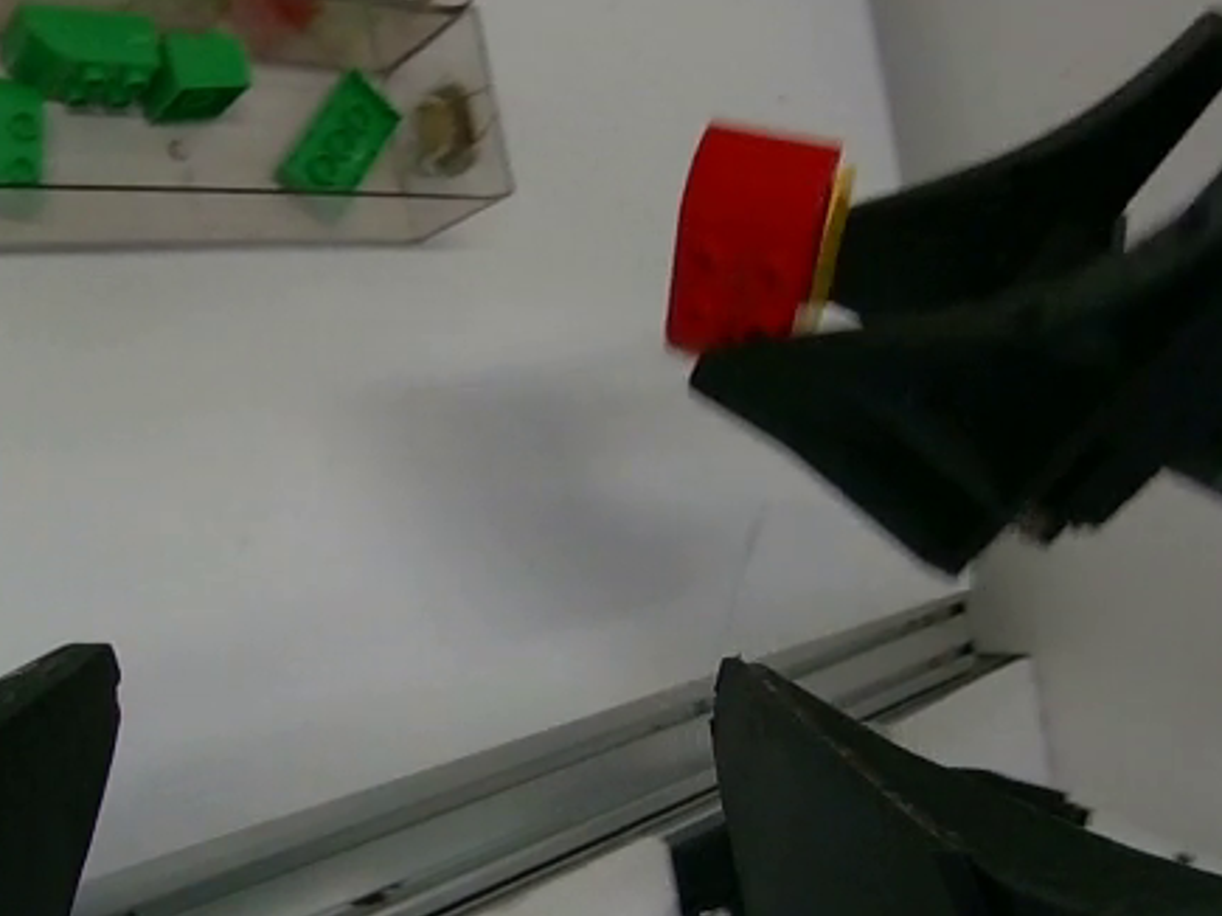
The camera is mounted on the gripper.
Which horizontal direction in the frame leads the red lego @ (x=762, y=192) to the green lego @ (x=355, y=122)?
Left.
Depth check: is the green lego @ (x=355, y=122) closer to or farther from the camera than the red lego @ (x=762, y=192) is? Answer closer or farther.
Farther.
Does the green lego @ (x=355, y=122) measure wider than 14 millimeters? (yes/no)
Yes.
